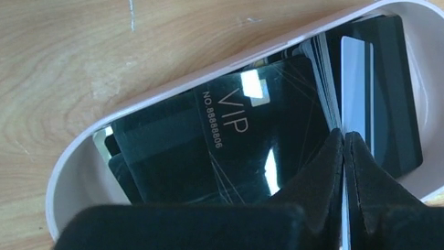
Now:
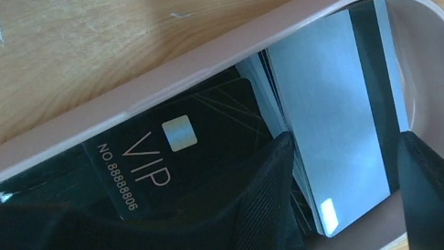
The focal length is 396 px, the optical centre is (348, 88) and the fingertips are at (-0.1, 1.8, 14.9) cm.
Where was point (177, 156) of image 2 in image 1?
[254, 110]
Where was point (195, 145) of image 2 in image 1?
[268, 103]
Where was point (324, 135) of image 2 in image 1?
[360, 111]
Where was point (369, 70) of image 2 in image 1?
[394, 64]
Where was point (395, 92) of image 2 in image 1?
[414, 89]
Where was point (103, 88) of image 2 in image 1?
[195, 68]
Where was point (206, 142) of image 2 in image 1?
[275, 102]
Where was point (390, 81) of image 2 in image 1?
[409, 75]
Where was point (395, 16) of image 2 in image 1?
[412, 28]
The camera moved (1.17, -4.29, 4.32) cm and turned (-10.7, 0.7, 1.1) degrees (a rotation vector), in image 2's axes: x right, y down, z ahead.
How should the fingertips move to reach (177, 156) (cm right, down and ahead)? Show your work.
In image 1: (254, 110)
Lens distortion: small
Without the rotation = (254, 110) rotated by (10.7, -0.7, -1.1) degrees = (248, 38)
Parallax in y = 38 - 156 = -118 px
Pixels from centre = 38 - 88 = -50 px
Depth = (focal length * move down - pixels from centre * move ahead) / parallax = (396 * (-4.29) - (-50) * 4.32) / (-118) = (-1698.84 - (-216)) / (-118) = -1482.84 / (-118) = 12.6 cm
Right of the camera = (x - centre x) * depth / focal length = (177 - 348) * 12.6 / 396 = -5.4 cm
Down from the camera = (y - centre y) * depth / focal length = (156 - 88) * 12.6 / 396 = 2.2 cm
Offset = (right, down, depth) - fingertips = (-5.4, 2.2, 12.6) - (-0.1, 1.8, 14.9) = (-5.3, 0.4, -2.3) cm
Would closing now pinch that exact spot? no
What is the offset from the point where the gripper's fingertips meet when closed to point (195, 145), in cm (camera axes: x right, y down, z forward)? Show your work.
In image 1: (268, 103)
Lens distortion: small
Without the rotation = (268, 103) rotated by (10.7, -0.7, -1.1) degrees = (262, 30)
Parallax in y = 30 - 145 = -115 px
Pixels from centre = 30 - 88 = -58 px
Depth = (focal length * move down - pixels from centre * move ahead) / parallax = (396 * (-4.29) - (-58) * 4.32) / (-115) = (-1698.84 - (-250.56)) / (-115) = -1448.28 / (-115) = 12.6 cm
Right of the camera = (x - centre x) * depth / focal length = (195 - 348) * 12.6 / 396 = -4.9 cm
Down from the camera = (y - centre y) * depth / focal length = (145 - 88) * 12.6 / 396 = 1.8 cm
Offset = (right, down, depth) - fingertips = (-4.9, 1.8, 12.6) - (-0.1, 1.8, 14.9) = (-4.8, 0.0, -2.3) cm
Would closing now pinch that exact spot? maybe
